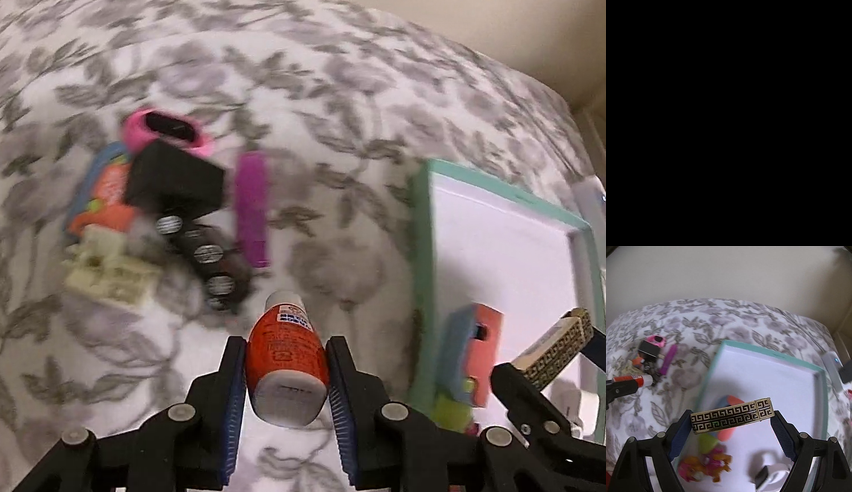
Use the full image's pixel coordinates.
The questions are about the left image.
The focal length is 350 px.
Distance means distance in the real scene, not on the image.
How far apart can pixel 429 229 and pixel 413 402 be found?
0.112 m

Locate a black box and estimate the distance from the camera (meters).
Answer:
[176,175], 0.170 meters

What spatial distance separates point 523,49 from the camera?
39.7 centimetres

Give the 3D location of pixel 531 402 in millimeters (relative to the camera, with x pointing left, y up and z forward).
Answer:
(-103, -68, 121)

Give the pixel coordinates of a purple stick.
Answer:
(253, 216)

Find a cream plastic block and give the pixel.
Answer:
(107, 273)

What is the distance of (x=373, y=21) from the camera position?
348mm

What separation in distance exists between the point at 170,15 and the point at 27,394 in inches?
13.95

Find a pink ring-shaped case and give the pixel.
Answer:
(167, 131)

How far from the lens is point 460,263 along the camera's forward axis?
0.250 m

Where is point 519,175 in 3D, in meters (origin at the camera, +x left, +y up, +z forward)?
(-0.229, 0.075, 0.315)

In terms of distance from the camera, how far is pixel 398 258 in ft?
0.789

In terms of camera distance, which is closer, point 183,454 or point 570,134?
point 183,454

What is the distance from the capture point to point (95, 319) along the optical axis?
0.583 feet

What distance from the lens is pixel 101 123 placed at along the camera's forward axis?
8.66 inches

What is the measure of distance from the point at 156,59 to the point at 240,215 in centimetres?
16.9

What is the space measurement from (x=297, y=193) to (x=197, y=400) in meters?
0.177

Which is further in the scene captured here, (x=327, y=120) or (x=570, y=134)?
(x=570, y=134)

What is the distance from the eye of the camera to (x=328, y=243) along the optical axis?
9.11 inches

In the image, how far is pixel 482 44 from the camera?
0.400 meters

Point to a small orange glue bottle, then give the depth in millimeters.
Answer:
(287,359), 97 millimeters

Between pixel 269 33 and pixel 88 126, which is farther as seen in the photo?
pixel 269 33
